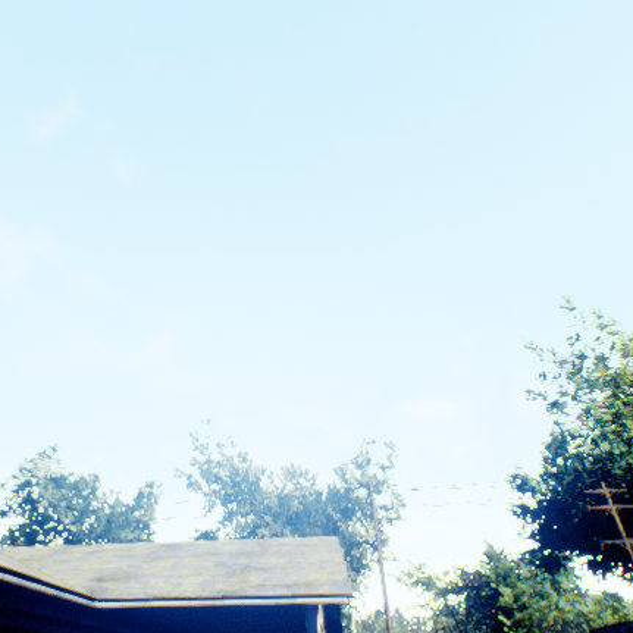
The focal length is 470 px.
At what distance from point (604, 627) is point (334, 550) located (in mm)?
82836

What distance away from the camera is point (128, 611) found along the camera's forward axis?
337 inches

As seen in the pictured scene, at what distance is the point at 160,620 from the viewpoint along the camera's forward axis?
9954 mm

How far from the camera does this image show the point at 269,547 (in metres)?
11.5

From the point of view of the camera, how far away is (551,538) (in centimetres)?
7417

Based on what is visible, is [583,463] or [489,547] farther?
[583,463]

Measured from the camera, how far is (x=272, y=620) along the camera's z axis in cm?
1033

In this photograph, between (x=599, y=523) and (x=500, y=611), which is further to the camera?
(x=599, y=523)

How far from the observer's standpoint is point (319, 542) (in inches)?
473

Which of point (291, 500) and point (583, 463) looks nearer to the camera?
point (291, 500)

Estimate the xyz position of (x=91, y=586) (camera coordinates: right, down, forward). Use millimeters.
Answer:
(-4257, 5177, 7767)

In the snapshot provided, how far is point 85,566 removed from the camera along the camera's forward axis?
9.66 metres

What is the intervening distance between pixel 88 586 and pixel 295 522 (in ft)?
110

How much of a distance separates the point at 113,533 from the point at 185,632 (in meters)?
69.4

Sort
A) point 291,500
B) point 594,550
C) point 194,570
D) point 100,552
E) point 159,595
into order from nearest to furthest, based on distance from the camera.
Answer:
1. point 159,595
2. point 194,570
3. point 100,552
4. point 291,500
5. point 594,550

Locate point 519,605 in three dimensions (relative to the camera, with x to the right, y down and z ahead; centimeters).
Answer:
(2524, 3750, 5864)

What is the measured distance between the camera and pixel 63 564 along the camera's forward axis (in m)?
9.89

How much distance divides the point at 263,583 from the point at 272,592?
658 mm

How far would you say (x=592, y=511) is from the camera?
215 feet

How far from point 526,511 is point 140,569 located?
80.0 m

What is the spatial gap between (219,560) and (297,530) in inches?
2594

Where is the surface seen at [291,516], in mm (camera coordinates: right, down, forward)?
(-2440, 18356, 39873)

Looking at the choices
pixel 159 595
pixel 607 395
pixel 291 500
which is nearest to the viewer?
pixel 159 595
